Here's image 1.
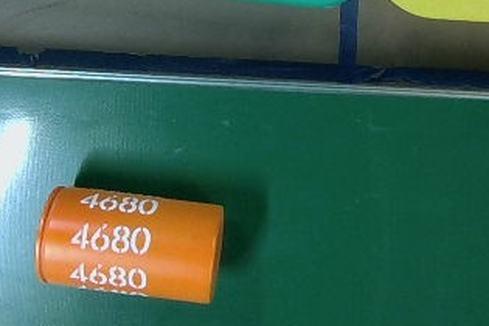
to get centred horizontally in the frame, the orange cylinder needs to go right.
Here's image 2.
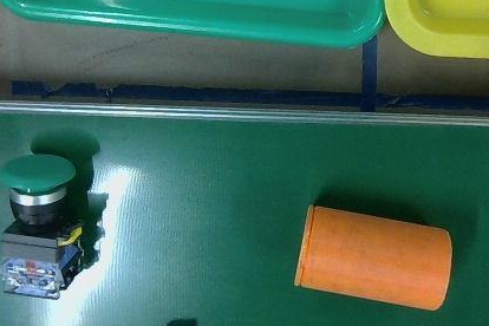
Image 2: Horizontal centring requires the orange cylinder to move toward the left.
